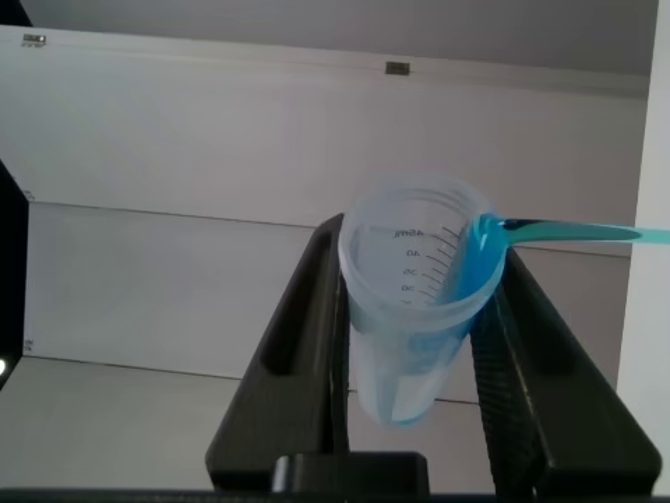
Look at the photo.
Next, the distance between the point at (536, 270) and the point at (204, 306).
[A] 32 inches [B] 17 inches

[A] 32 inches

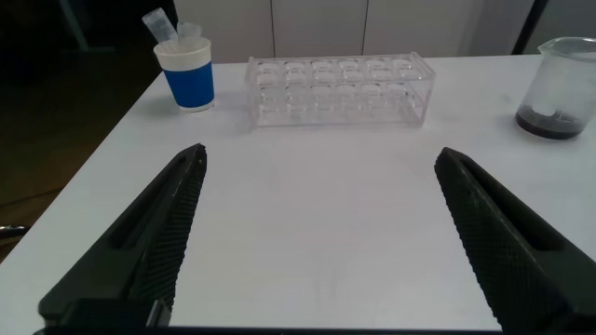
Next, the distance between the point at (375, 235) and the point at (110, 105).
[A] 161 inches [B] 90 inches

[B] 90 inches

